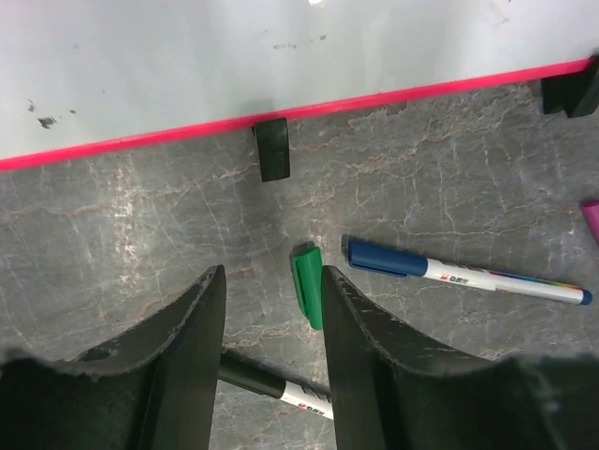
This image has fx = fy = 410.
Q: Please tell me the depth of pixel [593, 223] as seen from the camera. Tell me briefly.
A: Somewhere near 22.5 cm.
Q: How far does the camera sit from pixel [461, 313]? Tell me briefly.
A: Roughly 22.8 cm from the viewpoint.
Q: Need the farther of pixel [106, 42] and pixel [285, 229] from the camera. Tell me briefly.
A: The farther one is pixel [285, 229].
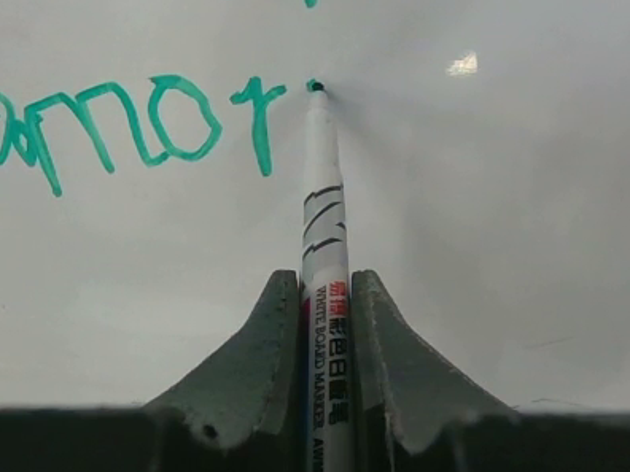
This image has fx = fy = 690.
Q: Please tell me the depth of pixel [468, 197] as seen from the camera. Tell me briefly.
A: Somewhere near 19.9 cm.
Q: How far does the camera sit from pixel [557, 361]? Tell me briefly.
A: Roughly 24.4 cm from the viewpoint.
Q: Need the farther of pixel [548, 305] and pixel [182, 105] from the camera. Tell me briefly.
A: The farther one is pixel [548, 305].
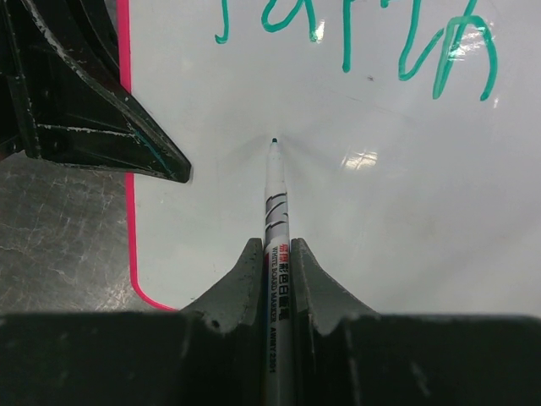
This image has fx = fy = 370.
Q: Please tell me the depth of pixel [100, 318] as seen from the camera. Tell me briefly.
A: Somewhere near 3.5 cm.
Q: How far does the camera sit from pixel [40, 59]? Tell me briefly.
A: Roughly 17.8 cm from the viewpoint.
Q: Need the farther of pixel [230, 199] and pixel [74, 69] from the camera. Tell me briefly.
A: The farther one is pixel [230, 199].
